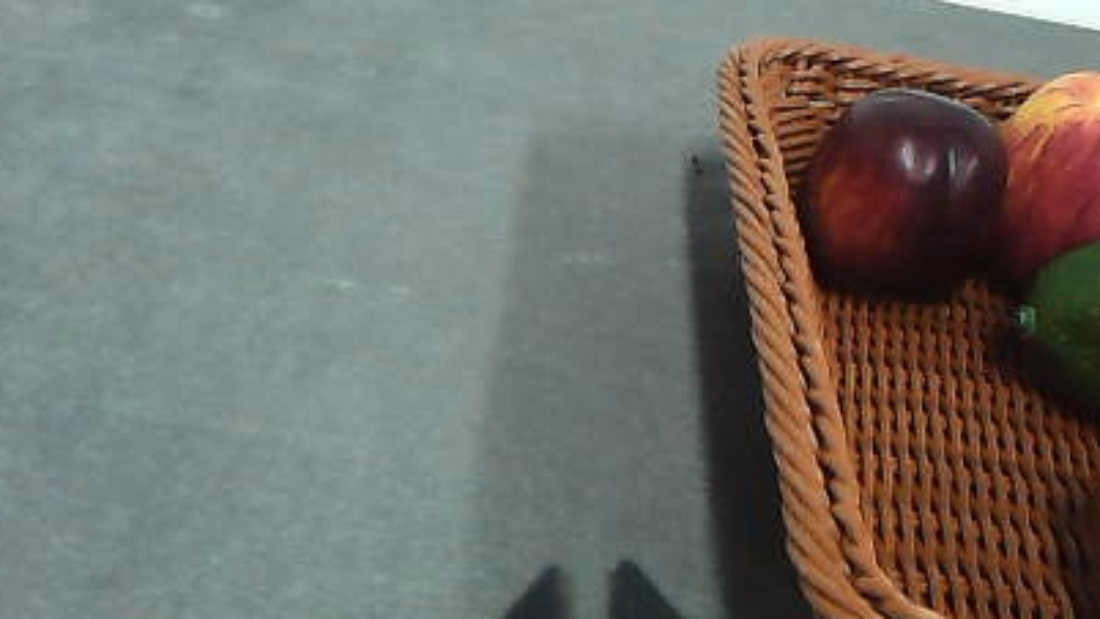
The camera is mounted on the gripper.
[request] Do you think the dark red fruit located at (901, 190) is narrow enough for the gripper fingers if they open to 1 inch? Reply YES or NO.
[reply] NO
[request] Horizontally speaking, does the dark red fruit located at (901, 190) need to move left or right to be in the middle of the image?
[reply] left
